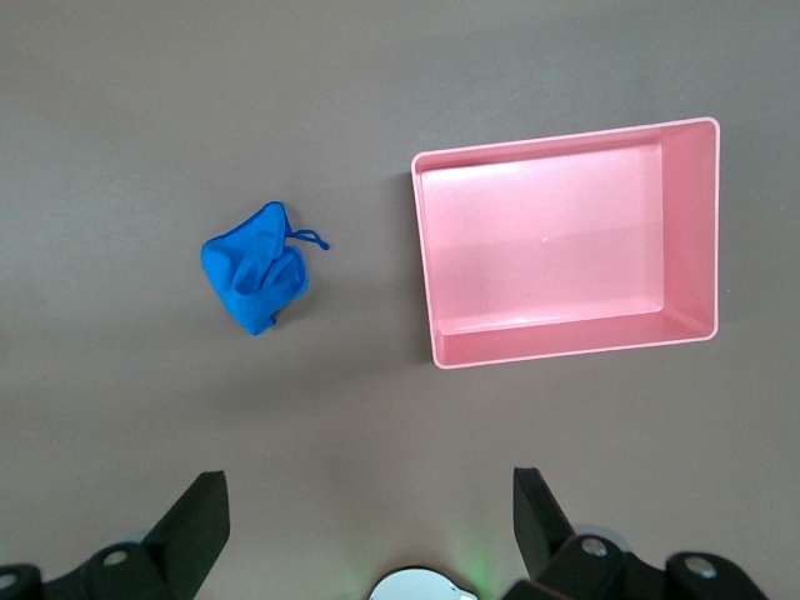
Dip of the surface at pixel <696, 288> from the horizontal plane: 85°
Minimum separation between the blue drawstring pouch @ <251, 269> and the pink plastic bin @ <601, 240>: 0.117 metres
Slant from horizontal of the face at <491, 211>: 0°
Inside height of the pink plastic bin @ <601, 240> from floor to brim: 0.092 metres
